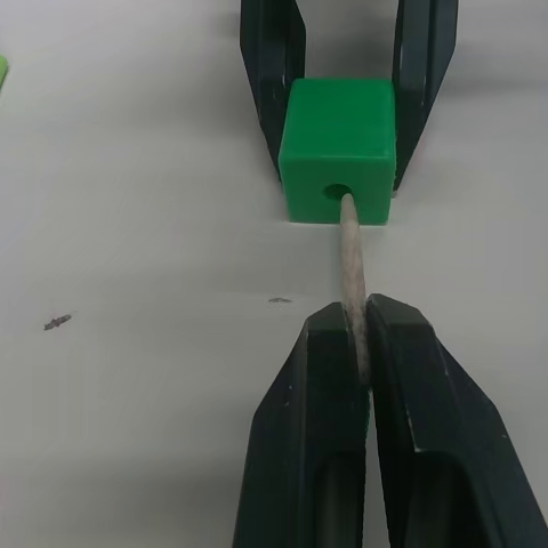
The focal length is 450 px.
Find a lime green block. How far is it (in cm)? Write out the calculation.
Position in the image: (338, 139)
Edges: (335, 222), (339, 79)
Size in the image = sqrt((339 - 335)^2 + (222 - 79)^2) = 143 px
Actual size: about 3.7 cm
Distance from the camera = focal length * actual size / size in the image = 450 * 3.7 / 143 = 11.6 cm
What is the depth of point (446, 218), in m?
0.127
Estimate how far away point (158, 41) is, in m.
0.171
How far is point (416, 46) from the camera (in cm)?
11.8
